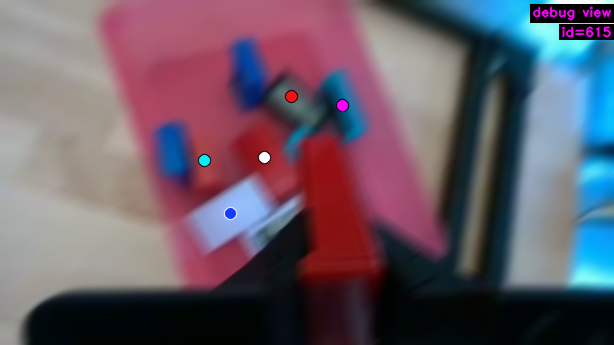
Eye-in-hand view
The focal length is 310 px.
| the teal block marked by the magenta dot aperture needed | 1 inch. |
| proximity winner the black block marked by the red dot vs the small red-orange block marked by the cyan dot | The small red-orange block. |
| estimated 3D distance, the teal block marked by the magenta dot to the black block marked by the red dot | 2 inches. |
